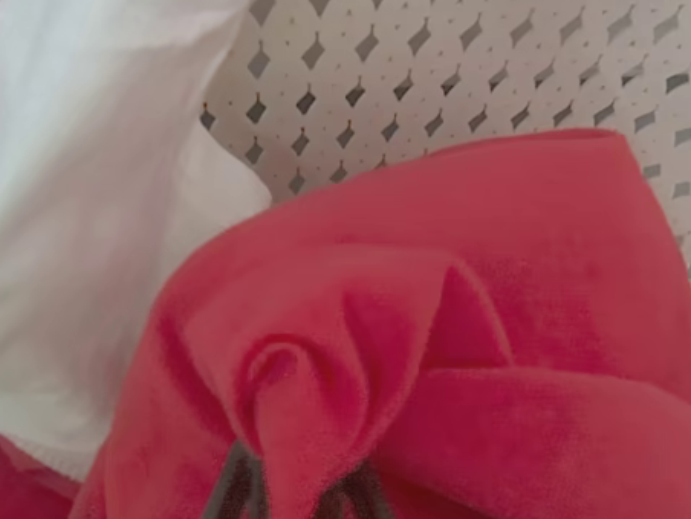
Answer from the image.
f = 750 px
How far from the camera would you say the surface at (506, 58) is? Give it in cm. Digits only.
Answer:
18.2
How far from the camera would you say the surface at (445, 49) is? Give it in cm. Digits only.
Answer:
17.6
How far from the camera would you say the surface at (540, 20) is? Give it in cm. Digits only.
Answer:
17.5
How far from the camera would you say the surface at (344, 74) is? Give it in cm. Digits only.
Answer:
17.3
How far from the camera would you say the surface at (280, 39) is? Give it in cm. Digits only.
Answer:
16.1
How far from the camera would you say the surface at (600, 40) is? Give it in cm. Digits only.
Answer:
18.0
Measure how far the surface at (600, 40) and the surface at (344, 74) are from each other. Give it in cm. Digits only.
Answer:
5.9
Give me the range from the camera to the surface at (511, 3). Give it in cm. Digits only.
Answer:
17.0
